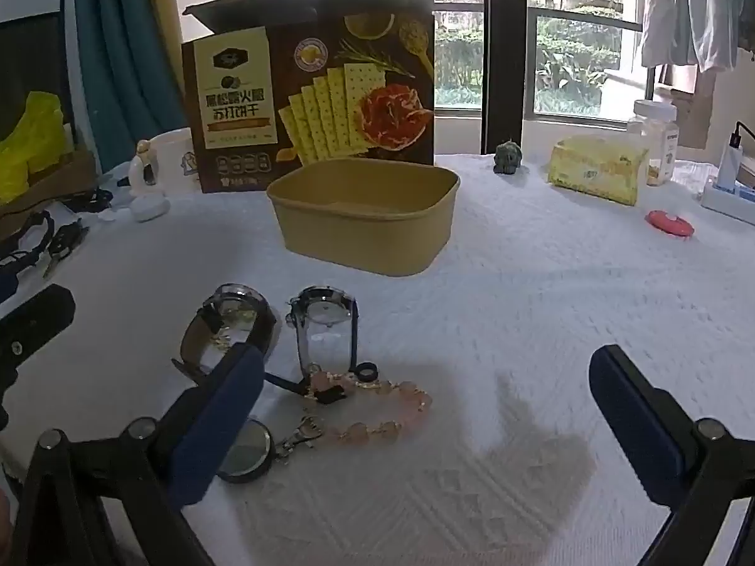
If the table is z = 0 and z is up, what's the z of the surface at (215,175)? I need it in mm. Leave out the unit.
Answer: 25
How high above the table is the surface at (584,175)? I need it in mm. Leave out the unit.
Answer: 21
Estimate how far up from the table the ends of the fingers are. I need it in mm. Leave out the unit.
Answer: 81
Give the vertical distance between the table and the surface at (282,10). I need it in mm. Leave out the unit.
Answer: 226
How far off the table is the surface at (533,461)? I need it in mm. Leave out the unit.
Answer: 0
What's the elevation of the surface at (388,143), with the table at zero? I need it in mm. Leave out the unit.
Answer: 51
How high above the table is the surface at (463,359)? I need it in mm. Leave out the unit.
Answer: 0
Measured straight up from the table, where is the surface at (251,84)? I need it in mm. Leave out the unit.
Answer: 139
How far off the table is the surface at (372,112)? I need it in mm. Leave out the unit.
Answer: 90
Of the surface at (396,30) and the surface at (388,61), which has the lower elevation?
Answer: surface at (388,61)
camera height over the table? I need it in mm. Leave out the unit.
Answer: 175
